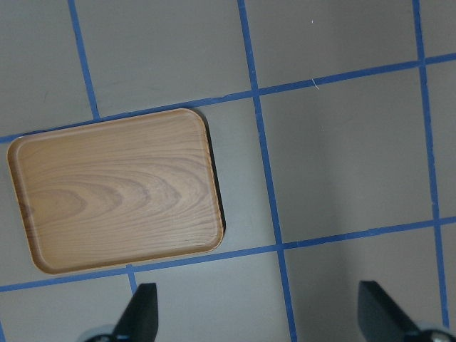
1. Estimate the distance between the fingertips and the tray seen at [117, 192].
0.397 meters
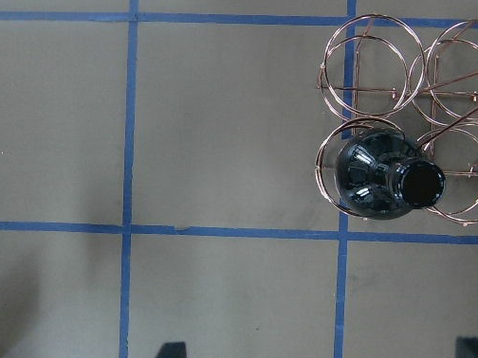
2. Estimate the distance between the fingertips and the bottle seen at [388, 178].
0.125 meters
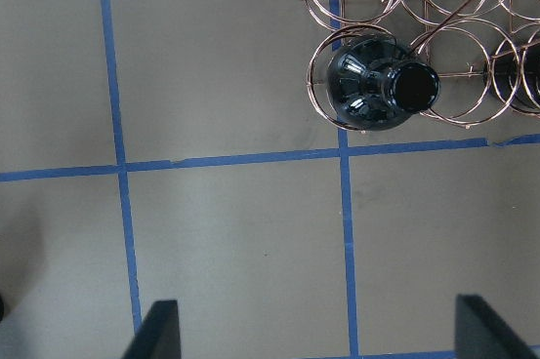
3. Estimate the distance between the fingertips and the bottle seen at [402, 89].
0.122 meters
